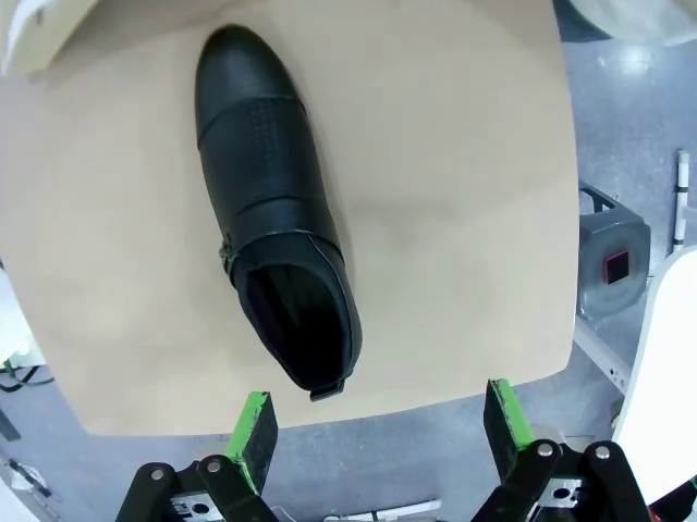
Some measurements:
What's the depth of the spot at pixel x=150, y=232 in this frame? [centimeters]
31.7 centimeters, roughly.
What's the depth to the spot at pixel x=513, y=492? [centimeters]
That's 7.5 centimeters.
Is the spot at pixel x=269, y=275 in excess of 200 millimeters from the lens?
Yes.
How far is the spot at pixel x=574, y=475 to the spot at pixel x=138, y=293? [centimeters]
Just about 36.4 centimeters.
